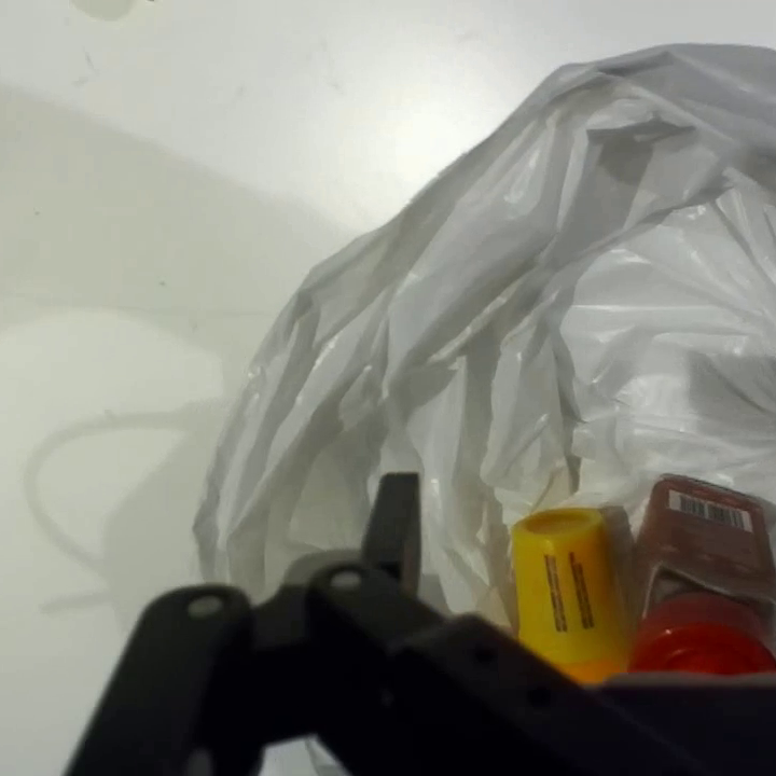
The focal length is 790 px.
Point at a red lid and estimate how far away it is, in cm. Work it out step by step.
Pixel: (704, 634)
Opposite edges: (637, 630), (767, 635)
Span in pixels = sqrt((767 - 637)**2 + (635 - 630)**2) = 130 px
Real span ~ 3.6 cm
Depth = focal length * real span / span in pixels = 790 * 3.6 / 130 = 21.9 cm
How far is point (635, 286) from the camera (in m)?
0.30
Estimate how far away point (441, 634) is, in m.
0.10
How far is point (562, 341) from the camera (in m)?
0.31
